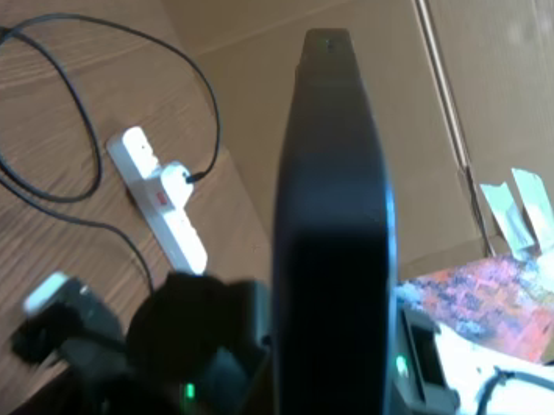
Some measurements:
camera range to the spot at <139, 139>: 0.636 m
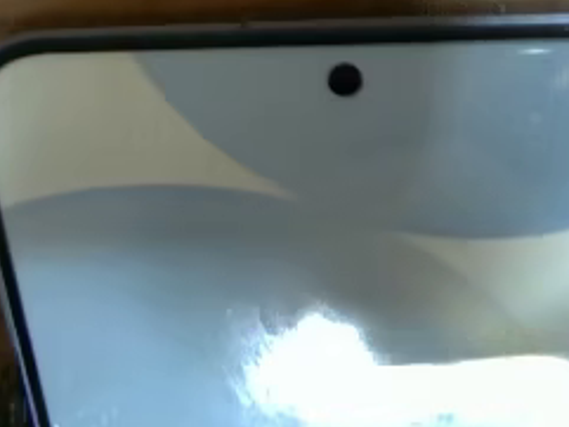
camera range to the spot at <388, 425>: 0.092 m
